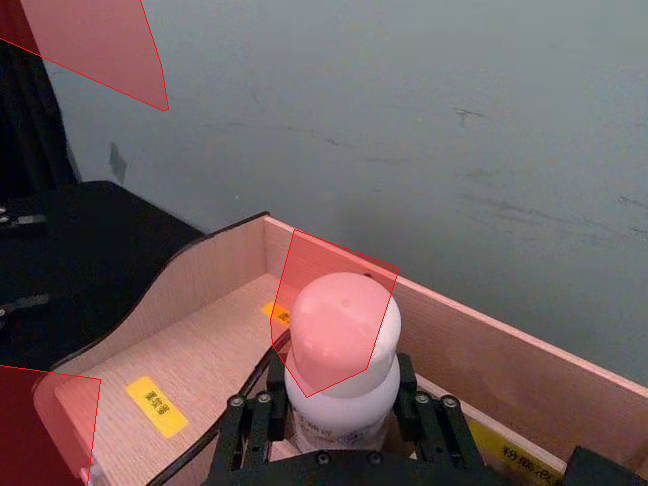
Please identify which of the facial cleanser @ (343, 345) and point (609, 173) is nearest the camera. facial cleanser @ (343, 345)
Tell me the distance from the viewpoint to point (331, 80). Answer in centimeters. 33.9
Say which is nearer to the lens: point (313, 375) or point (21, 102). point (313, 375)
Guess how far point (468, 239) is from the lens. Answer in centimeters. 31.2
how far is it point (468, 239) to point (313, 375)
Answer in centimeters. 22.5
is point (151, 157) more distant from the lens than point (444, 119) Yes.
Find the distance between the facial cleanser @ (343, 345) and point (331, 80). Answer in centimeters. 27.9
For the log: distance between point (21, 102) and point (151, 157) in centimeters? 35.9
